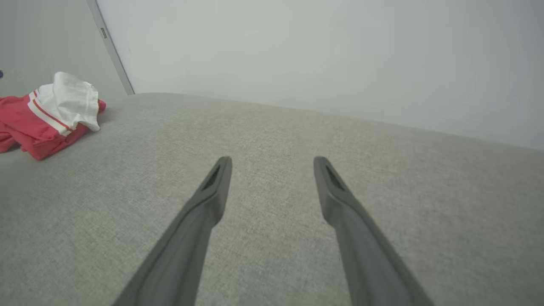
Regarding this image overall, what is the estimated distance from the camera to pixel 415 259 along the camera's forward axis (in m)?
0.133

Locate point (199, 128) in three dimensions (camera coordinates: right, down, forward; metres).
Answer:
(-0.108, -0.035, 0.312)

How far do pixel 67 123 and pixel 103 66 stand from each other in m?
0.656

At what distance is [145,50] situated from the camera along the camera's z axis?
28.18 inches

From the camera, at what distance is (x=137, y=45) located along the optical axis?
723 mm

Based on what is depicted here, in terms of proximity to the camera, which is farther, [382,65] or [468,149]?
[382,65]

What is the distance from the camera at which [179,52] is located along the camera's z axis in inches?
25.31

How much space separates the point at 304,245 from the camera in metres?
0.147

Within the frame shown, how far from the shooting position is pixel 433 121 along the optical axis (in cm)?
41.1

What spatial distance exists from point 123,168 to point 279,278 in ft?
0.708

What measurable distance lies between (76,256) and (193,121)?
22.4cm

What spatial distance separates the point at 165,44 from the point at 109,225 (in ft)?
2.177

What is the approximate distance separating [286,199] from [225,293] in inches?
3.27

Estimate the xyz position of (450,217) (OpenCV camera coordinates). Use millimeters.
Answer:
(141, 52, 156)

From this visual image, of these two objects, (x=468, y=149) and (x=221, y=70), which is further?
(x=221, y=70)

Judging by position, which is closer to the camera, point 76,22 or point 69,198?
point 69,198

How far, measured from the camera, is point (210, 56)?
59.5 cm

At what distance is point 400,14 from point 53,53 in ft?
3.248

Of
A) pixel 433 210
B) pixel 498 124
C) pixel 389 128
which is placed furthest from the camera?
pixel 498 124

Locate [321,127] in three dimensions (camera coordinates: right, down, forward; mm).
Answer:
(73, -35, 299)

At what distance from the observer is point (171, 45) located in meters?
0.645

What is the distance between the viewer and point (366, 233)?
68mm

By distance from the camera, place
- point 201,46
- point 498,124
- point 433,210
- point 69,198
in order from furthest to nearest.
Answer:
point 201,46
point 498,124
point 69,198
point 433,210
